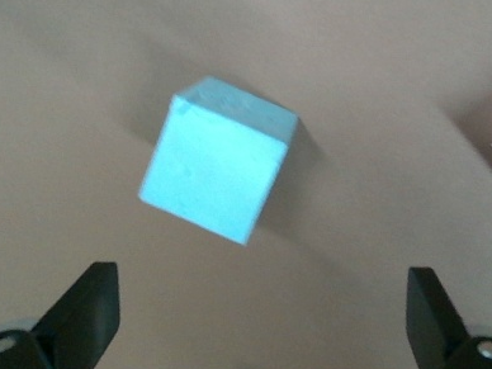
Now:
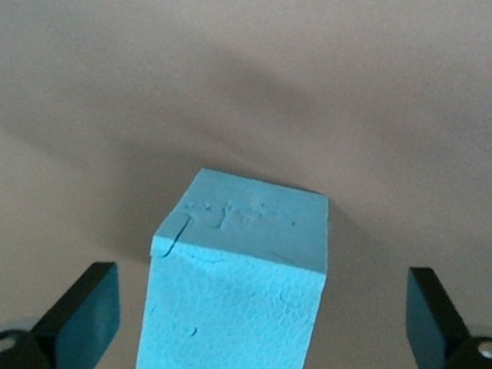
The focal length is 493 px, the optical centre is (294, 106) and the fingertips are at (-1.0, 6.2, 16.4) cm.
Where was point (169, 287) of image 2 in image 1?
[176, 134]
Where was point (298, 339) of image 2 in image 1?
[258, 188]
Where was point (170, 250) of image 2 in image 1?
[182, 107]
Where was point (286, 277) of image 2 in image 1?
[259, 141]
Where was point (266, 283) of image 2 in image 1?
[246, 143]
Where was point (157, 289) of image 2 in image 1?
[167, 135]
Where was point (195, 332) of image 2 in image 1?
[189, 173]
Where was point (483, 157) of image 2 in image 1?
[413, 105]
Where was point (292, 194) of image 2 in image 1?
[272, 106]
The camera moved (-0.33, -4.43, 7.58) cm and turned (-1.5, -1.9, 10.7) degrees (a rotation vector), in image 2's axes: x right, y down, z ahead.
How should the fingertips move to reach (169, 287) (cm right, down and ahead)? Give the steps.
Match in image 1: (176, 134)
Lens distortion: small
Corrected for the turn = (176, 134) rotated by (1.5, 1.9, -10.7) degrees = (199, 141)
Parallax in y = 141 − 287 = -146 px
Pixels from centre = 141 − 106 = 35 px
Depth = (focal length × move down − pixels from centre × move ahead) ÷ parallax = (493 × (-4.43) − 35 × 7.58) ÷ (-146) = (-2183.99 − 265.3) ÷ (-146) = -2449.29 ÷ (-146) = 16.8 cm
Right of the camera = (x − centre x) × depth ÷ focal length = (169 − 294) × 16.8 ÷ 493 = -4.3 cm
Down from the camera = (y − centre y) × depth ÷ focal length = (287 − 106) × 16.8 ÷ 493 = 6.2 cm
From the fingertips = (right, down, depth) − fingertips = (-4.3, 6.2, 16.8) − (-1.0, 6.2, 16.4) = (-3.3, 0.0, 0.4) cm
Between the fingers? maybe
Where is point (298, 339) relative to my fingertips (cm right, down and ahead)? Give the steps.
Match in image 1: (258, 188)
Lens distortion: small
Corrected for the turn = (258, 188) rotated by (1.5, 1.9, -10.7) degrees = (289, 178)
Parallax in y = 178 − 339 = -161 px
Pixels from centre = 178 − 106 = 72 px
Depth = (focal length × move down − pixels from centre × move ahead) ÷ parallax = (493 × (-4.43) − 72 × 7.58) ÷ (-161) = (-2183.99 − 545.76) ÷ (-161) = -2729.75 ÷ (-161) = 17.0 cm
Right of the camera = (x − centre x) × depth ÷ focal length = (298 − 294) × 17.0 ÷ 493 = 0.1 cm
Down from the camera = (y − centre y) × depth ÷ focal length = (339 − 106) × 17.0 ÷ 493 = 8.0 cm
From the fingertips = (right, down, depth) − fingertips = (0.1, 8.0, 17.0) − (-1.0, 6.2, 16.4) = (1.1, 1.8, 0.6) cm
Between the fingers? no
